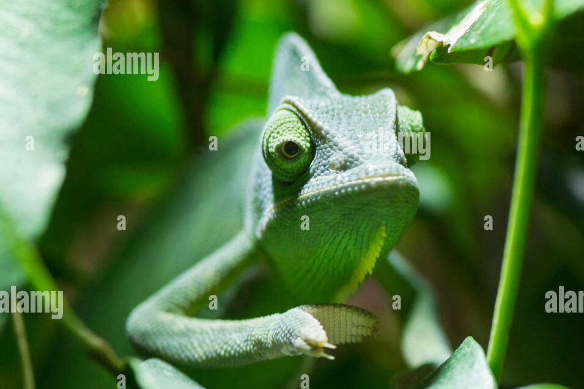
Prompt: Need depth of the green stem at (518, 208) from the camera. Report lengths in centimetres. A rough figure will do. Just the number.
Response: 22

